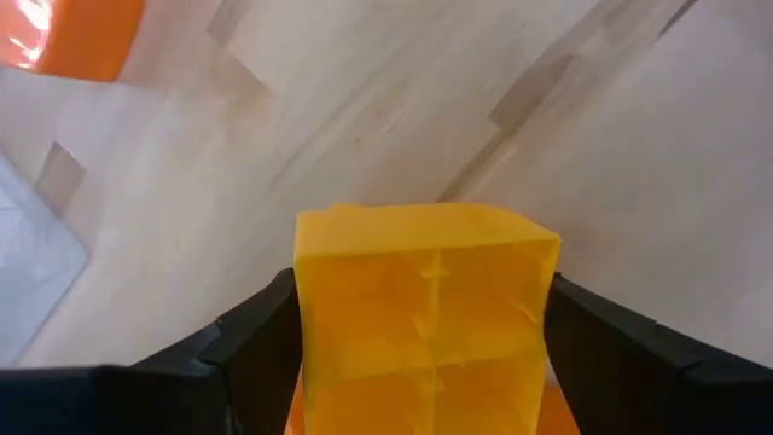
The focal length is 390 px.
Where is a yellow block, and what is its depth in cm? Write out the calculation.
Position in the image: (423, 315)
Opposite edges: (301, 318), (544, 318)
Apparent size = 544 - 301 = 243 px
Physical size ≈ 6.1 cm
Depth = focal length × physical size / apparent size = 390 × 6.1 / 243 = 9.8 cm
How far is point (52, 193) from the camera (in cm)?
20.3
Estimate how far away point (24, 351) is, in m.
0.241
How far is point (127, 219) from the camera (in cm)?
19.3
